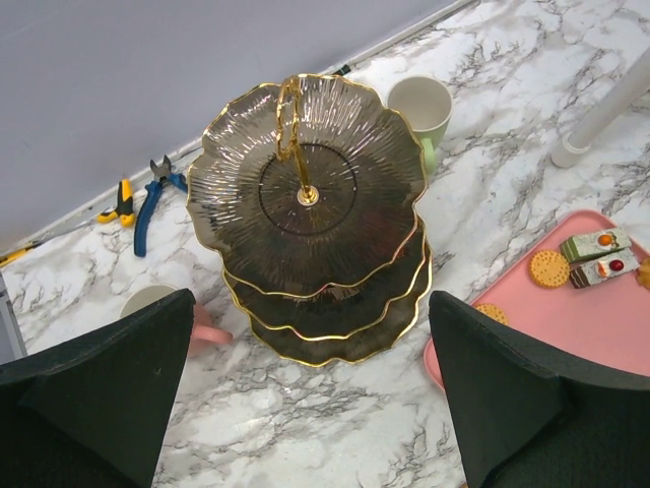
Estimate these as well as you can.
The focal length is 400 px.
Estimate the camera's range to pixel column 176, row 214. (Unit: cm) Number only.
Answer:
57.0
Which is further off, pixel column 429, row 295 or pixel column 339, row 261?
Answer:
pixel column 429, row 295
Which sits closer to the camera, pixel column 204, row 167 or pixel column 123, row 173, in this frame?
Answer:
pixel column 204, row 167
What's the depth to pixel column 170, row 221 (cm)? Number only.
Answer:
56.7
